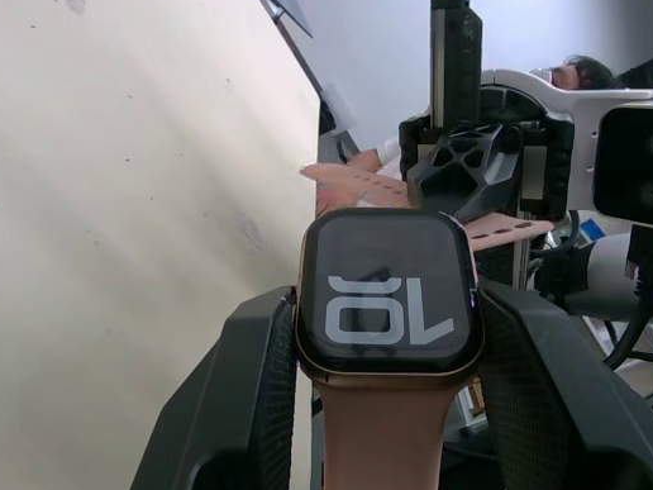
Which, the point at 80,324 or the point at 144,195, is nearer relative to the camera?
the point at 80,324

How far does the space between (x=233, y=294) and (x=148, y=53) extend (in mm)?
134

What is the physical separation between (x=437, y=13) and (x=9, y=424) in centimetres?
17.0

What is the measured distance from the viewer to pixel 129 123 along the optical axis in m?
0.219

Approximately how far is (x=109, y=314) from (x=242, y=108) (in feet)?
0.682

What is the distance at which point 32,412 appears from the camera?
126 millimetres

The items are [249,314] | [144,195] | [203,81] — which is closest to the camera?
[249,314]

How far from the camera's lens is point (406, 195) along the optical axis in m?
0.157

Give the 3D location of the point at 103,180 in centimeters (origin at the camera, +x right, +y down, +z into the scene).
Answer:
(-8.2, -2.4, 18.7)

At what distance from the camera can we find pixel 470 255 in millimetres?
100

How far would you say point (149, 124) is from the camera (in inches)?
9.11

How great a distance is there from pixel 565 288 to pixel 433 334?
0.298m

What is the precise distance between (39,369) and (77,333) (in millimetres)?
16

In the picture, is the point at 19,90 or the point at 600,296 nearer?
the point at 19,90

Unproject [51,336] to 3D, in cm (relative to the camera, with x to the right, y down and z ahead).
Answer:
(-7.6, 2.5, 14.0)

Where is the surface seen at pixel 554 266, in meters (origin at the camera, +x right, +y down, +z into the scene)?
(0.162, 0.015, 0.348)

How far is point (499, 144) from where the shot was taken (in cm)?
15.4

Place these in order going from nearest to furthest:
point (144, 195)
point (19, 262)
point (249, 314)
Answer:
point (249, 314)
point (19, 262)
point (144, 195)

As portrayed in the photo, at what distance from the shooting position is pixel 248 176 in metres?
0.296

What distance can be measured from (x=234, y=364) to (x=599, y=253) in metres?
0.327

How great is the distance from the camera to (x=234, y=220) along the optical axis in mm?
258

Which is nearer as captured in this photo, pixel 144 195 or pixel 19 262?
pixel 19 262

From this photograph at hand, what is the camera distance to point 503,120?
0.574 feet
